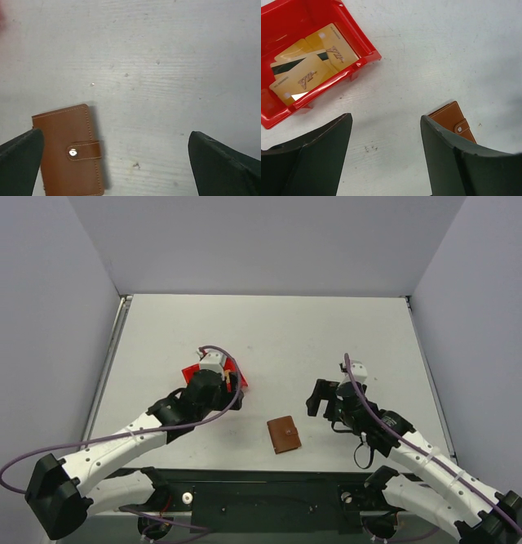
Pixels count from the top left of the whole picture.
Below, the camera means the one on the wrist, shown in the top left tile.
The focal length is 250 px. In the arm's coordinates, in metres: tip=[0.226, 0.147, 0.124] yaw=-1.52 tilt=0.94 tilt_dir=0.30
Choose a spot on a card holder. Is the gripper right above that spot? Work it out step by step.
Card holder: pixel (69, 153)
Spot straight below the gripper: (154, 124)
Gap right in the image ~ -0.092 m
Gap up in the image ~ -0.032 m
Image right, in the arm's axes = (cos(yaw), sin(yaw)) = (cos(-1.52), sin(-1.52)) = (0.051, -0.999)
Image up, in the arm's axes = (-sin(yaw), cos(yaw)) = (0.999, 0.051)
Move = gap right * image right + gap up * image up = -0.092 * (0.051, -0.999) + (-0.032) * (0.999, 0.051) = (-0.037, 0.090) m
New position = tip + move = (0.226, 0.147) + (-0.037, 0.090) = (0.189, 0.237) m
Length of the move = sqrt((-0.037)**2 + 0.090**2) = 0.097 m
Lined up (within 0.02 m)? 0.097 >= 0.02, so no
